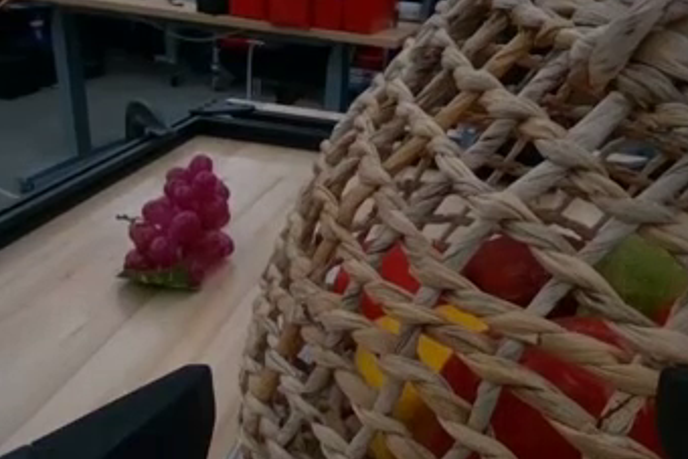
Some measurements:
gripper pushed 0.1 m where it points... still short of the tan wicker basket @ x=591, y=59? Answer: No.
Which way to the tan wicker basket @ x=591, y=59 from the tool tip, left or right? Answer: Right.
